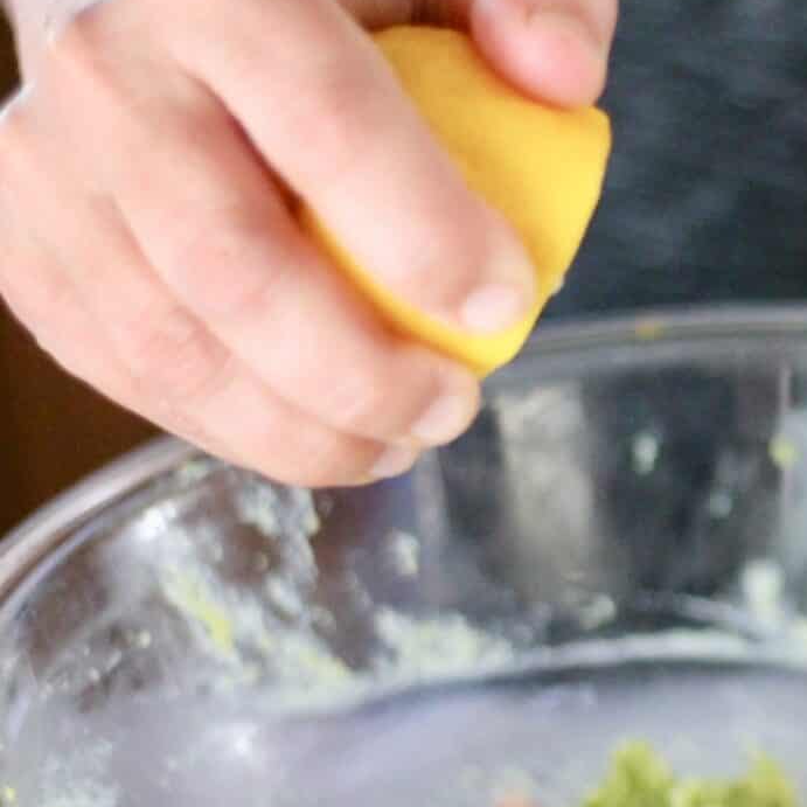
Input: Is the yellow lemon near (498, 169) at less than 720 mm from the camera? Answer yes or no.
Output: yes
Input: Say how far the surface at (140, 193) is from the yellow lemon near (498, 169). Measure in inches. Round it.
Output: around 2 in
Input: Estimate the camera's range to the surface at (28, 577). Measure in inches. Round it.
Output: around 21 in
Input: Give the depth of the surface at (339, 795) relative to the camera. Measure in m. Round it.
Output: around 0.62 m
